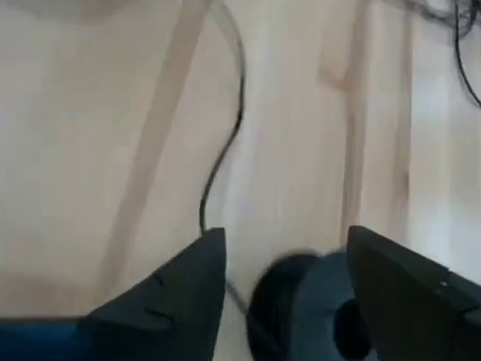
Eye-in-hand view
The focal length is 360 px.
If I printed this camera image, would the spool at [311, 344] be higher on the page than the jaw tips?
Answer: No.
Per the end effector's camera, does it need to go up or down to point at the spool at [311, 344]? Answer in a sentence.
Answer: It's down.
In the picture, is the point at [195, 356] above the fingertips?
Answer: No.
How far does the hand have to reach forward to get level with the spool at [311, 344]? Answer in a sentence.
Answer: I'd say 14 millimetres.
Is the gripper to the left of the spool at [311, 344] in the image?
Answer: yes
